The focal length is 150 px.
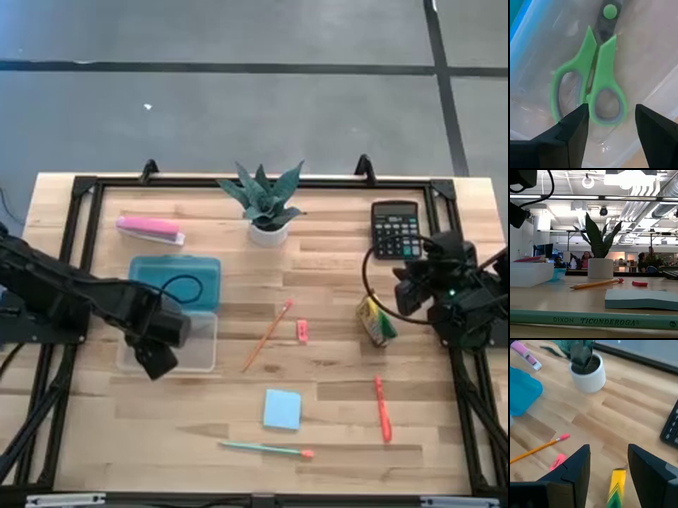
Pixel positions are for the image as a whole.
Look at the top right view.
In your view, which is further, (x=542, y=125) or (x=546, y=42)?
(x=542, y=125)

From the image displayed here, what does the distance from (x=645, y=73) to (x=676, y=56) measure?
3.3cm

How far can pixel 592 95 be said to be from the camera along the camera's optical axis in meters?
0.145

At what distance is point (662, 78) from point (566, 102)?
0.102m

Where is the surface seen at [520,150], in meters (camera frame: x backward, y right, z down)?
(-0.034, -0.016, 0.015)

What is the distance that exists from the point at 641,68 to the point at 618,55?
1.06 inches

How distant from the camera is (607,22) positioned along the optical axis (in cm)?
12.6

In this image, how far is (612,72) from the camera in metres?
0.137

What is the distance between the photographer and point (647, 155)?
0.275 feet

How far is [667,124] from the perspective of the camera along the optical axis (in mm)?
72

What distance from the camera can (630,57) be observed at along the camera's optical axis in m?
0.142

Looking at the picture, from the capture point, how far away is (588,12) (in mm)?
128

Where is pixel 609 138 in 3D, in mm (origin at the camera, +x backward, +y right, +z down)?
(-180, 19, 66)

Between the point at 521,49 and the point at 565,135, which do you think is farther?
the point at 521,49

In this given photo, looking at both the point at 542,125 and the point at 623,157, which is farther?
the point at 623,157

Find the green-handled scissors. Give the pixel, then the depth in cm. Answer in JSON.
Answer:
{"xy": [590, 84], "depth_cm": 14.4}

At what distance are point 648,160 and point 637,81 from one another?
84 millimetres

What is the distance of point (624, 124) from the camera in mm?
172
